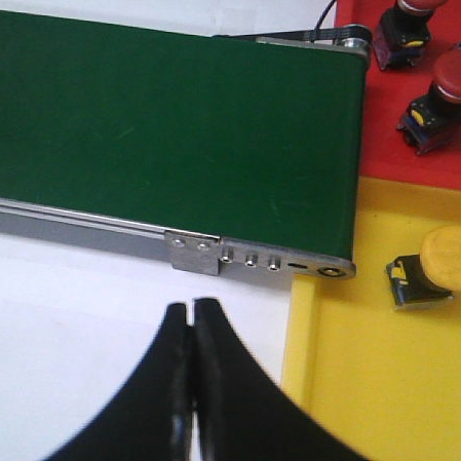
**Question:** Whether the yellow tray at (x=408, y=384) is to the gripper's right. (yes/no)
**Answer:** Yes.

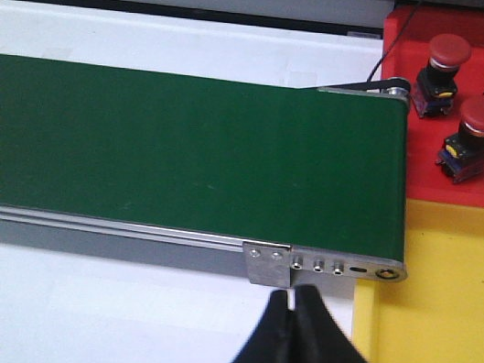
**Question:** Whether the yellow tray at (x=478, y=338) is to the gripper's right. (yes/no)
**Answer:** Yes.

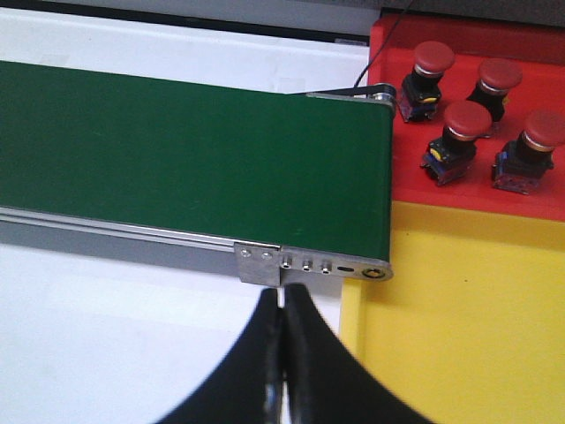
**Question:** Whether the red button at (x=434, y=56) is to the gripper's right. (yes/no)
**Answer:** Yes.

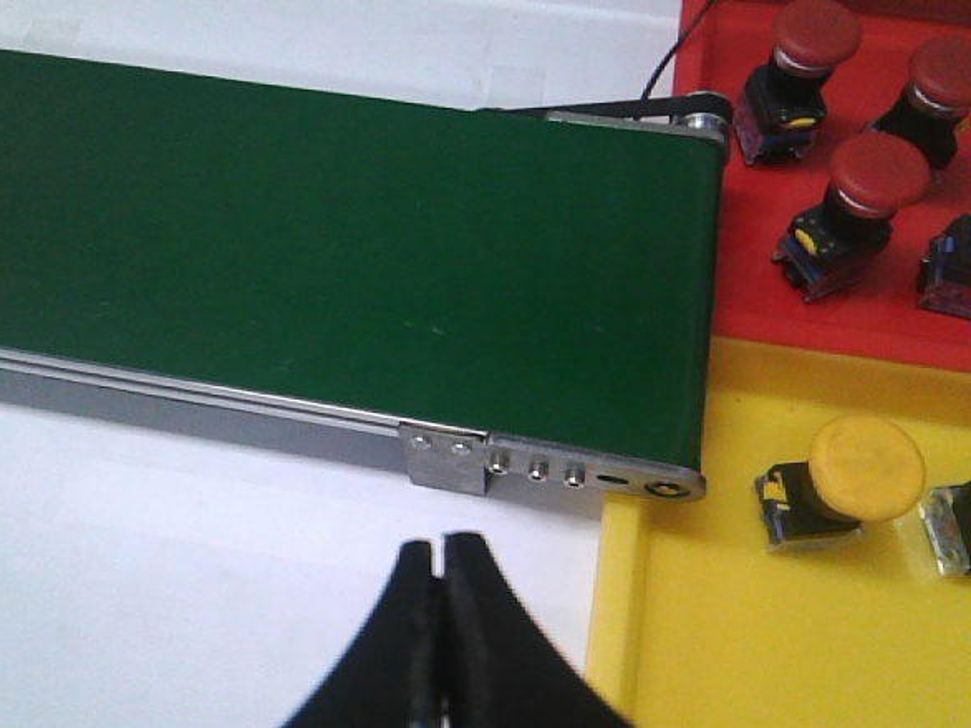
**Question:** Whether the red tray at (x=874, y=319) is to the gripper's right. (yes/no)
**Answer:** Yes.

